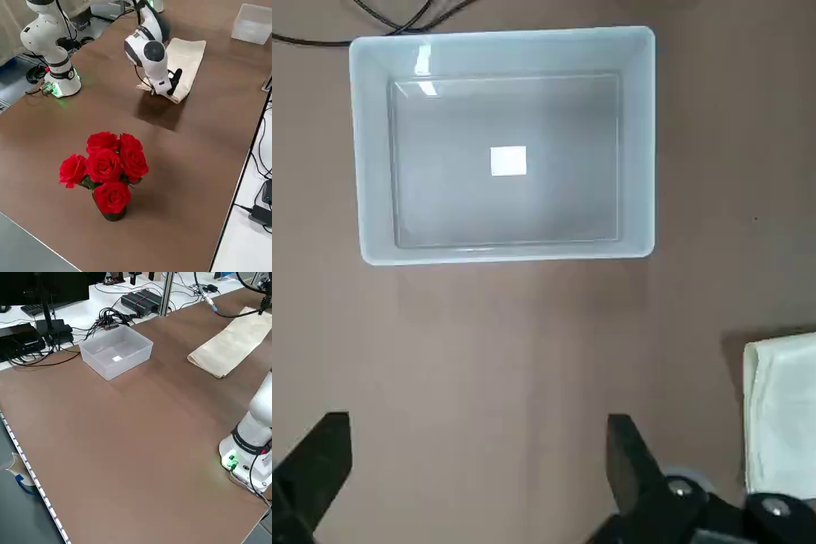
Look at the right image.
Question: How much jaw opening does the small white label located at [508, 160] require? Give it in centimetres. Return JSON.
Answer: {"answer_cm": 4.5}

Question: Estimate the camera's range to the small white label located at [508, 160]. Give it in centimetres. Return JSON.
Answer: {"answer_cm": 57.0}

